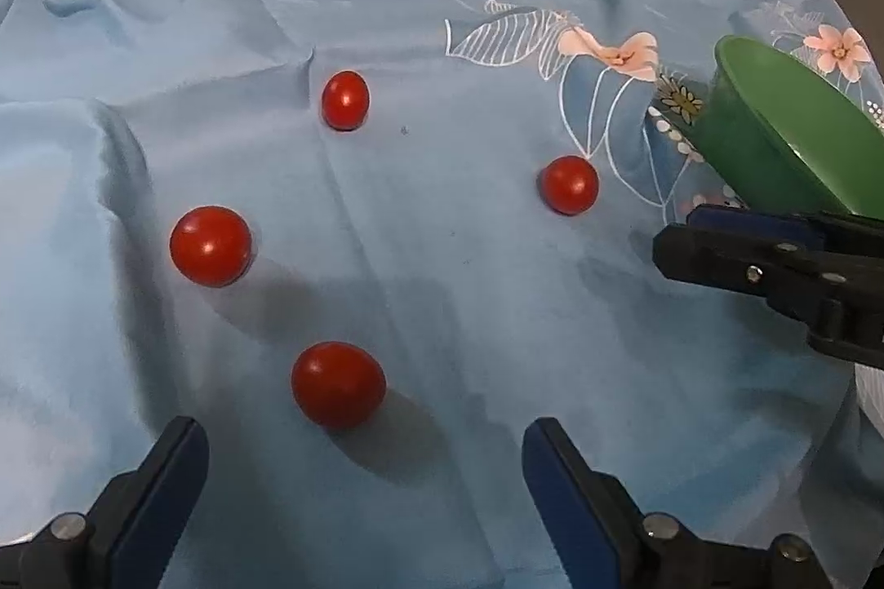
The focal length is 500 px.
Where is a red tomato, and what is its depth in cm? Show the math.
Pixel: (337, 381)
Opposite edges: (303, 351), (369, 417)
Span in pixels = √((369 − 303)² + (417 − 351)²) = 93 px
Real span ≈ 3.0 cm
Depth = focal length × real span / span in pixels = 500 × 3.0 / 93 = 16.1 cm
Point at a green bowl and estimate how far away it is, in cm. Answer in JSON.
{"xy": [768, 157], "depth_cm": 18.0}
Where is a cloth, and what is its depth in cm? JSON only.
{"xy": [106, 50], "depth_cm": 26.9}
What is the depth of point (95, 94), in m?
0.227
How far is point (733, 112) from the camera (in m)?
0.197
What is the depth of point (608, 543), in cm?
6.8
